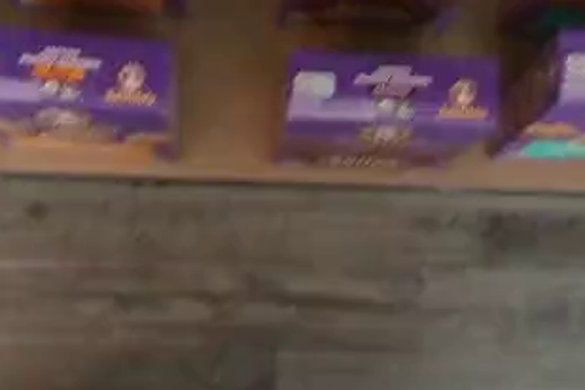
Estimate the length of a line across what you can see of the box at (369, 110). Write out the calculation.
Actual span ≈ 13.7 cm
Opposite edges: (286, 107), (496, 115)
Apparent span = √((496 - 286)² + (115 - 107)²) = 210 px
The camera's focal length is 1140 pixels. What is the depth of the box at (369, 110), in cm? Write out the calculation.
Distance from the camera = focal length × actual span / apparent span = 1140 × 13.7 / 210 = 74.4 cm
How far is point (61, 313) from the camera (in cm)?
98.9
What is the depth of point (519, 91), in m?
0.852
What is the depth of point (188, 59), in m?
0.937
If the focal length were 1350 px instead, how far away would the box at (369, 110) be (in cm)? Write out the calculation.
Distance from the camera = focal length × actual span / apparent span = 1350 × 13.7 / 210 = 88.1 cm
